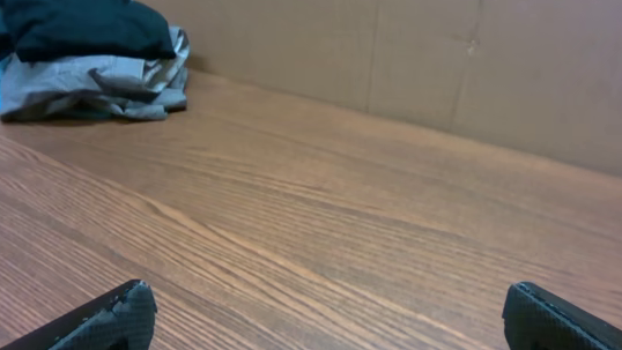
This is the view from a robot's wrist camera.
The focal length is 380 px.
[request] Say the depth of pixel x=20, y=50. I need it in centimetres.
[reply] 50.7 centimetres
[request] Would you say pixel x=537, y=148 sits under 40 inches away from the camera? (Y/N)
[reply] Y
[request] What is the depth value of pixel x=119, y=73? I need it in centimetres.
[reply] 52.9 centimetres
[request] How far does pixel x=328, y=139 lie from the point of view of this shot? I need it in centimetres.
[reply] 56.6 centimetres
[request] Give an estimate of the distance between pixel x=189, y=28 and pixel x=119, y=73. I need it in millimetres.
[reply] 281 millimetres
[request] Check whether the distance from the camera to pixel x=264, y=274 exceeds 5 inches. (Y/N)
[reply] Y
